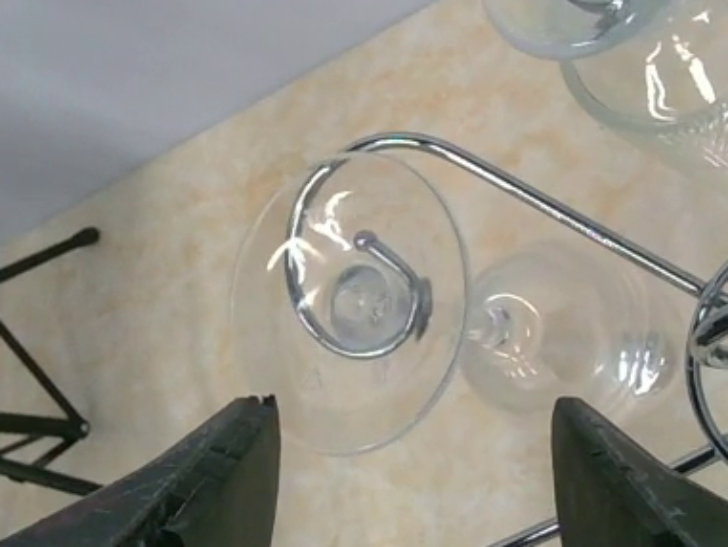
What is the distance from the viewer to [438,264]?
189mm

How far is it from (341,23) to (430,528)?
0.400 m

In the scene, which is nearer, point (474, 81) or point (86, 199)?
point (474, 81)

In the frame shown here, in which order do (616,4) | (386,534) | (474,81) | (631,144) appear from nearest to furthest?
1. (616,4)
2. (631,144)
3. (386,534)
4. (474,81)

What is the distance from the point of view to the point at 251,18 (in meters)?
0.666

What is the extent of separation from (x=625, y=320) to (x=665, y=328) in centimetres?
2.6

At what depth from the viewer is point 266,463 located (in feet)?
0.458

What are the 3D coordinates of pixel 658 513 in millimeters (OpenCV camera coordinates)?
(33, 27, 89)

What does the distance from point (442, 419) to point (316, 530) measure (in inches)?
5.32

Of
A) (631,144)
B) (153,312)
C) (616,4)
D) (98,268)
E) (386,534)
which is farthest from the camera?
(98,268)

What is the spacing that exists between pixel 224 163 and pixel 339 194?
0.592 m

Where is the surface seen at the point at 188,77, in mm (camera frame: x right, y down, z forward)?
(-149, -168, 728)

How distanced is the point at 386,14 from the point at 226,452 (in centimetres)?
60.6

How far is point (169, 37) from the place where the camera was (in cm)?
67.9

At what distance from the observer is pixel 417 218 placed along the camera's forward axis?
19.3 centimetres

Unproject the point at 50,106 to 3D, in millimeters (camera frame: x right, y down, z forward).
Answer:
(-273, -146, 750)

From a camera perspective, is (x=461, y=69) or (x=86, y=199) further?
(x=86, y=199)

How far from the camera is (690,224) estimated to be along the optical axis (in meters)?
0.490

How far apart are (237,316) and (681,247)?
1.242 ft

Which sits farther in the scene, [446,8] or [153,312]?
[153,312]

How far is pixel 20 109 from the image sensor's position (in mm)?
750

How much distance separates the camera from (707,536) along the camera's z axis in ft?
0.270

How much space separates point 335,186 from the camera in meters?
0.201
